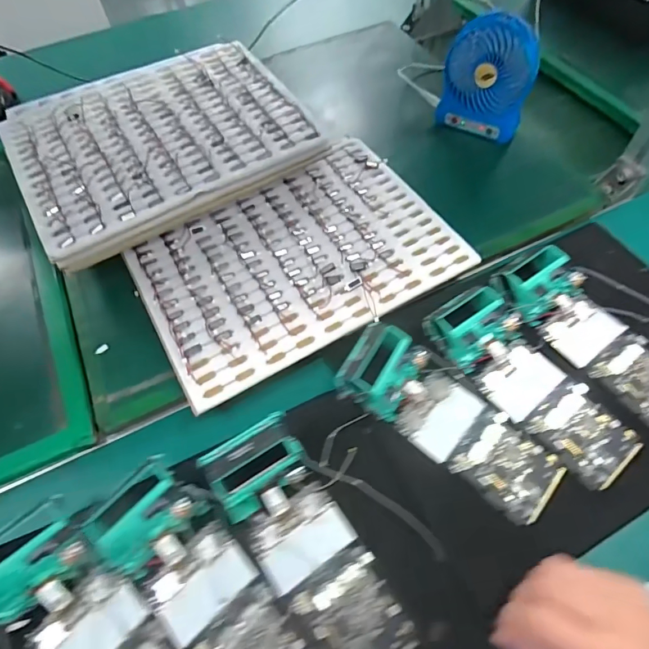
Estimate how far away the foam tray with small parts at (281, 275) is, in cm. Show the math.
Opposite edges: (160, 340), (425, 201)
Real size ≈ 31.6 cm
Apparent size = √((425 - 160)² + (340 - 201)²) = 299 px
Focal length ≈ 440 px
Distance = focal length × real size / apparent size = 440 × 31.6 / 299 = 46.5 cm
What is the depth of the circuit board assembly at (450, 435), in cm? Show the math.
Opposite edges: (351, 348), (552, 495)
Real size ≈ 21.1 cm
Apparent size = √((552 - 351)² + (495 - 348)²) = 249 px
Distance = focal length × real size / apparent size = 440 × 21.1 / 249 = 37.3 cm
